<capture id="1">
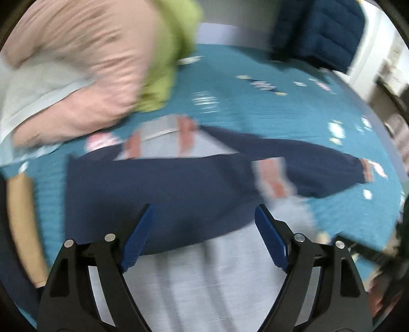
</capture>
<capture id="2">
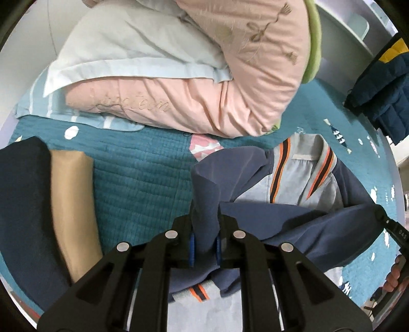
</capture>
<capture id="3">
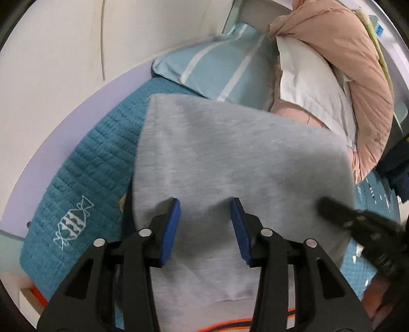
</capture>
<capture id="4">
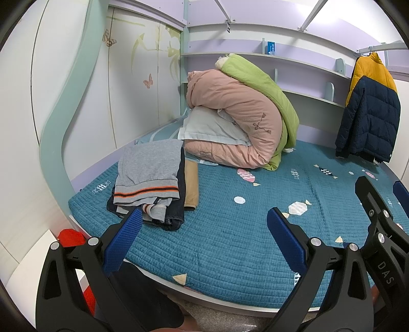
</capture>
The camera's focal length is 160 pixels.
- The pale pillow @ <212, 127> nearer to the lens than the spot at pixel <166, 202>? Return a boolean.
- False
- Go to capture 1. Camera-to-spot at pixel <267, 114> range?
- 395 millimetres
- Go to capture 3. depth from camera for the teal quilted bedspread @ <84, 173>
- 195 millimetres
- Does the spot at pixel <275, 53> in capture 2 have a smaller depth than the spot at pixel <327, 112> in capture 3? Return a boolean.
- True
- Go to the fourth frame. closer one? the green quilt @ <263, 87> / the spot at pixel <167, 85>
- The green quilt @ <263, 87>
